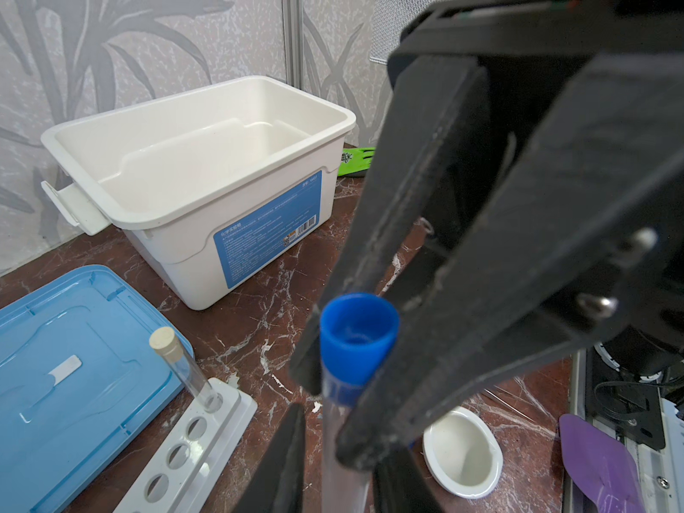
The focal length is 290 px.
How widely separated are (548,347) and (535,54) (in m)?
0.061

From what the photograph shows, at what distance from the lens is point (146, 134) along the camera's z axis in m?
0.407

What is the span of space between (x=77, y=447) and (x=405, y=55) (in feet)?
1.318

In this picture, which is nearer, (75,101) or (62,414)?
(62,414)

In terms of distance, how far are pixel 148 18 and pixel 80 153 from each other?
265 millimetres

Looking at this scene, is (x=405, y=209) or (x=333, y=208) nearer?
(x=405, y=209)

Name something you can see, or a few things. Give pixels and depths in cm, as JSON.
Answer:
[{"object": "cream-stoppered tube", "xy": [185, 369], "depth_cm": 20.6}]

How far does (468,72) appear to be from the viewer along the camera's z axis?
61 millimetres

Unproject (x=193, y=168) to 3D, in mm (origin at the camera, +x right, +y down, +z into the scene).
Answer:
(-248, -137, 476)

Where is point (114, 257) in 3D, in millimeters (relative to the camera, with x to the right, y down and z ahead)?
(-347, 2, 434)

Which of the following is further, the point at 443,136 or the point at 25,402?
the point at 25,402

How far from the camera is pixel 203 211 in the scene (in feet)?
0.945

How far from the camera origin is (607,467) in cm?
28.0

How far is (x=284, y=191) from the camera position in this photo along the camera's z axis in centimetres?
37.4

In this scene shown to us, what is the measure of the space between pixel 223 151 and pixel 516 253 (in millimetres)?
547

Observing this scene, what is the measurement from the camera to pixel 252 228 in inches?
14.31

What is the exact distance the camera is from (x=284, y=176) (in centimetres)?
35.8

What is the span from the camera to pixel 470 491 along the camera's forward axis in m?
0.247
